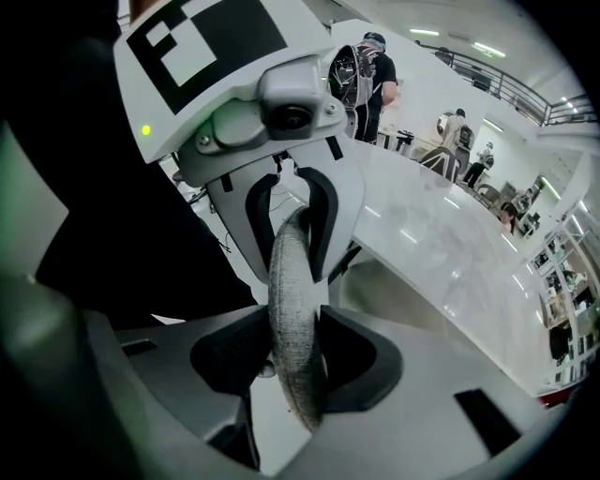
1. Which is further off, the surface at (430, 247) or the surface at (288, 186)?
the surface at (288, 186)
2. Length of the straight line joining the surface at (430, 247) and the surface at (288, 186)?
29.1 cm
